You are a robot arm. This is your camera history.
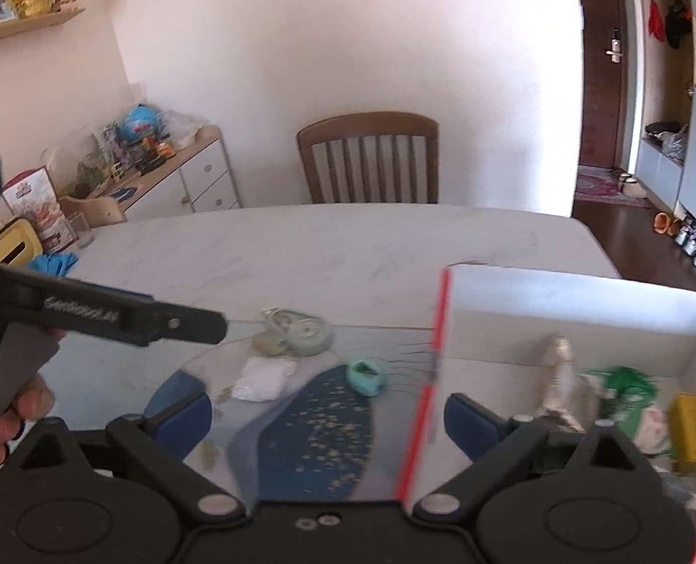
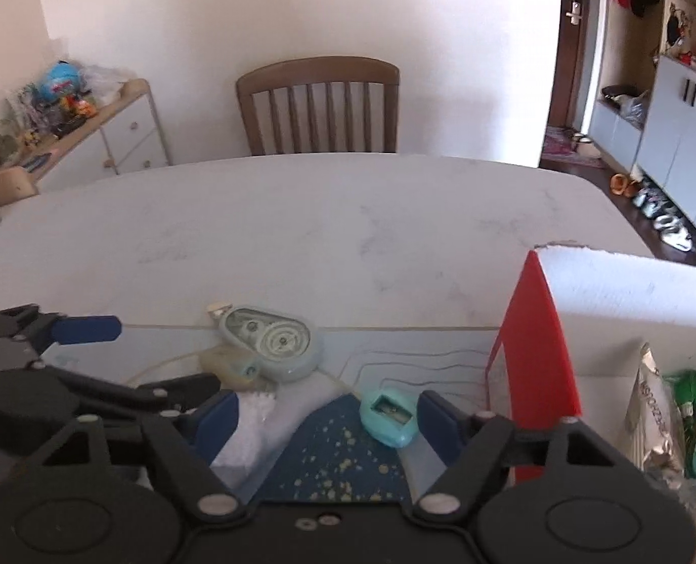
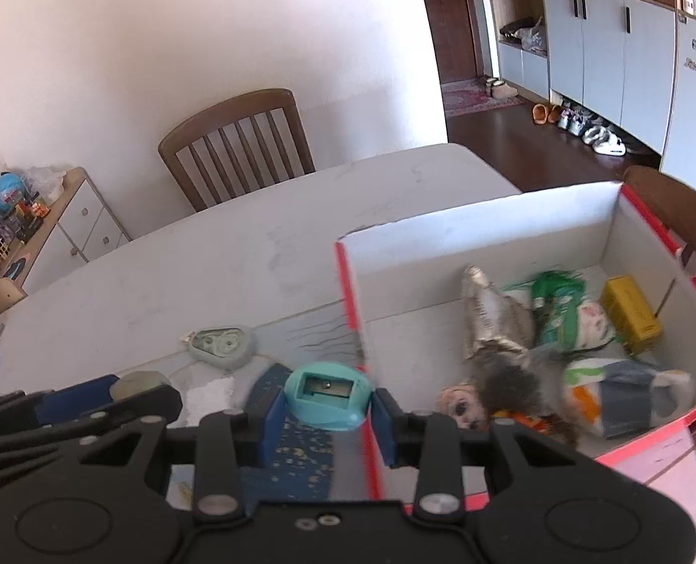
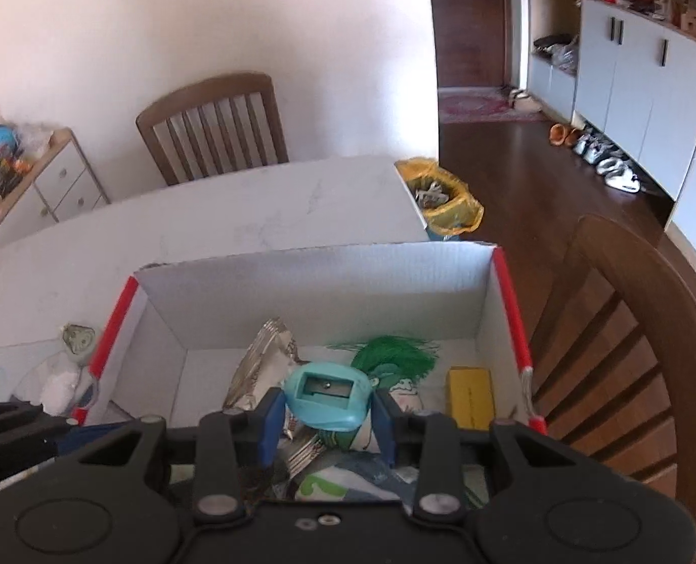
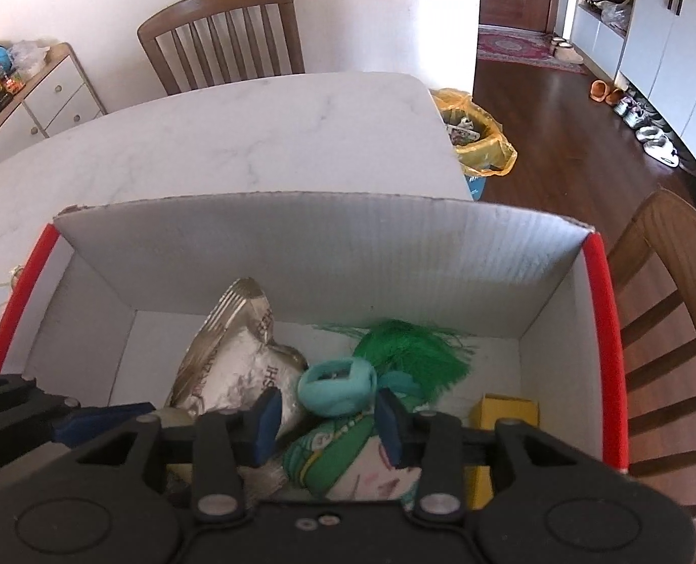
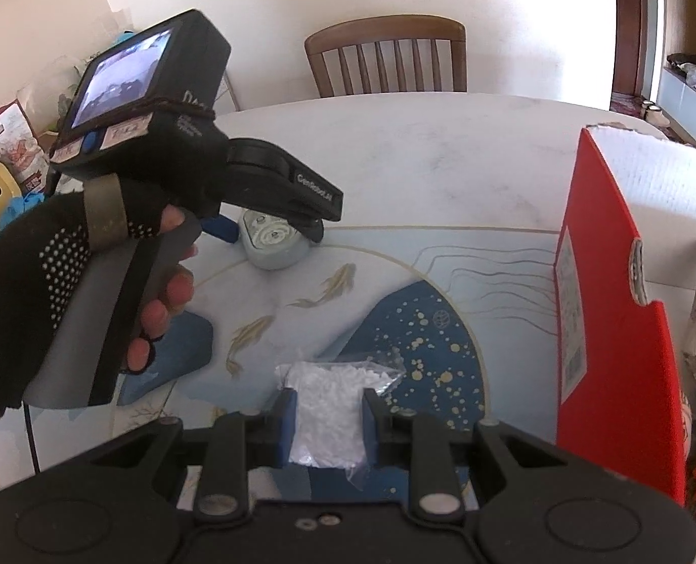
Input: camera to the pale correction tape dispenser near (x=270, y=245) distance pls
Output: 0.275 m
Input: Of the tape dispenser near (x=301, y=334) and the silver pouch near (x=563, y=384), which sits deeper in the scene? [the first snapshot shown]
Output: The tape dispenser
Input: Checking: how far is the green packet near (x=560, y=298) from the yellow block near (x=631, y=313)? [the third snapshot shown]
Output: 0.073 m
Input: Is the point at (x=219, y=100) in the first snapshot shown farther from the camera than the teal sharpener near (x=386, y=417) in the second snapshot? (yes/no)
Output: Yes
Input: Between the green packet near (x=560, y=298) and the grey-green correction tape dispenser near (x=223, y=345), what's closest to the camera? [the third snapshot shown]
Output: The green packet
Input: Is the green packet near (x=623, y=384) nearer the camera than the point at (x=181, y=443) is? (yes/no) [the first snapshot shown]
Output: No
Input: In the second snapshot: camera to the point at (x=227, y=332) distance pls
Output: 0.259 m
